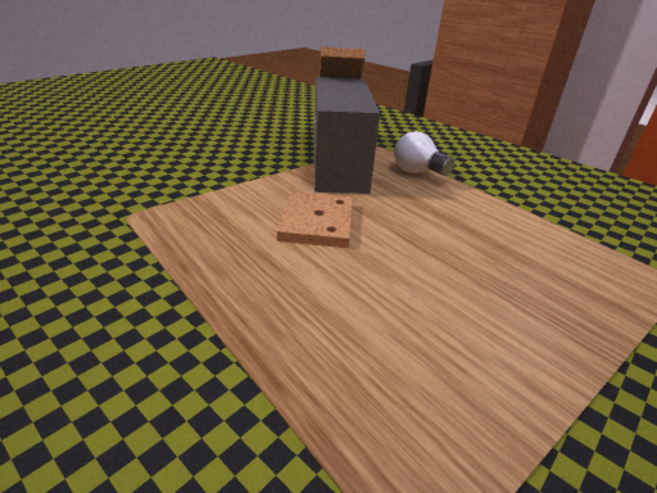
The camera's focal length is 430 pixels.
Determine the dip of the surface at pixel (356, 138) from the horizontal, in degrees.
90
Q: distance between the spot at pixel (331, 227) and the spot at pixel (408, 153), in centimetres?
12.5
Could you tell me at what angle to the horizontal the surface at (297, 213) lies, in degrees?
0
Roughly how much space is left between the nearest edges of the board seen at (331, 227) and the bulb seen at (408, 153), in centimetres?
7.6
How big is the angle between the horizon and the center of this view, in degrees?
34
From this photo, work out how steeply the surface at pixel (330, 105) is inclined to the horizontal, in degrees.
1
